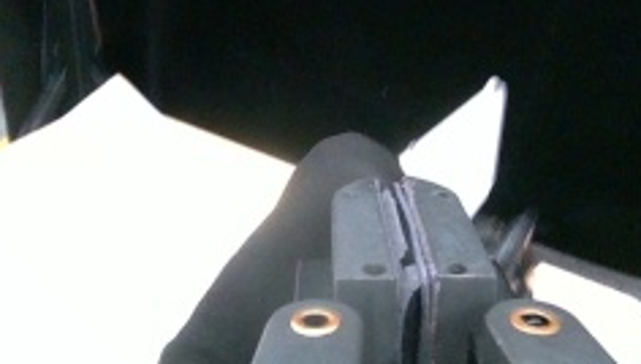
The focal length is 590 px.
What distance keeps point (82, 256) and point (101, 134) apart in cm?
18.5

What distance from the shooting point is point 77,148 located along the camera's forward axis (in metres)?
0.584

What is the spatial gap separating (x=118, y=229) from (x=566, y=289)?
1.291 feet

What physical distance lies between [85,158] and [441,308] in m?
0.547

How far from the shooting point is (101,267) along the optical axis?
0.459m

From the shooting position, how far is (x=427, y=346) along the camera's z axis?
0.085 m

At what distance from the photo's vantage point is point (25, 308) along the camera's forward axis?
1.373 ft

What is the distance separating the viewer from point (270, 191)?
56.8 centimetres

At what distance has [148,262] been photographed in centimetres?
47.0

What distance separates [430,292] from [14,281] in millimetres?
431

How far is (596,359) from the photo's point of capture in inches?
2.55

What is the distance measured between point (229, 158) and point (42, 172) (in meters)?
0.174

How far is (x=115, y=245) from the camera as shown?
1.579 feet

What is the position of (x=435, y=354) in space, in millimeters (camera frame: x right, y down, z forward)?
(17, 25, 85)

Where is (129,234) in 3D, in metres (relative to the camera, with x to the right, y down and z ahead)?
(-0.159, 0.044, 0.493)

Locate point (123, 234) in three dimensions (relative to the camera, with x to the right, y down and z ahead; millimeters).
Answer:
(-163, 44, 492)

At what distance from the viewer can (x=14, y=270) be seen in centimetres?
44.6
